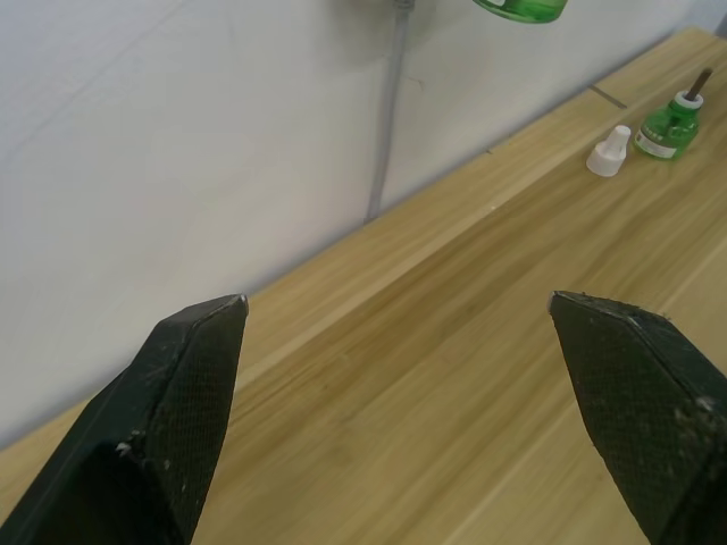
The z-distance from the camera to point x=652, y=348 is 7.0 centimetres.
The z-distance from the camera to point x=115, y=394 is 6.3 centimetres.
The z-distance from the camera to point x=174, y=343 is 7.1 centimetres.
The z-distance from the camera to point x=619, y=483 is 7.8 centimetres.
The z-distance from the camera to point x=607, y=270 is 35.4 centimetres.
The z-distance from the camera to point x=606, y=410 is 8.0 centimetres.
